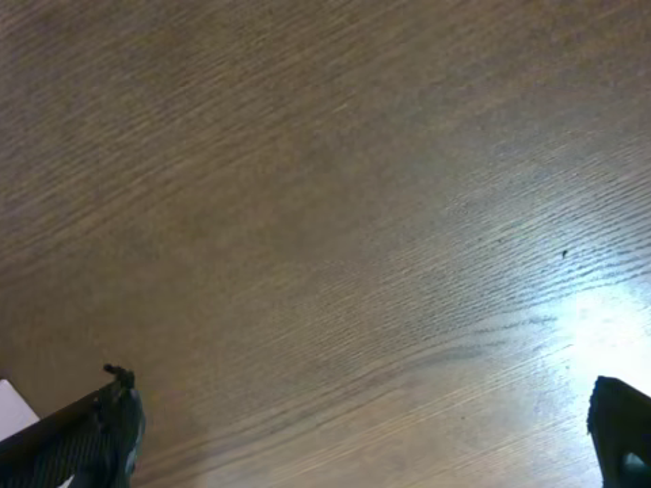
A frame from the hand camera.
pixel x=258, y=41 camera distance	21.9 cm
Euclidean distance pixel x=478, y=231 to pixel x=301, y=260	10.1 cm
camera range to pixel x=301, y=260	25.2 cm
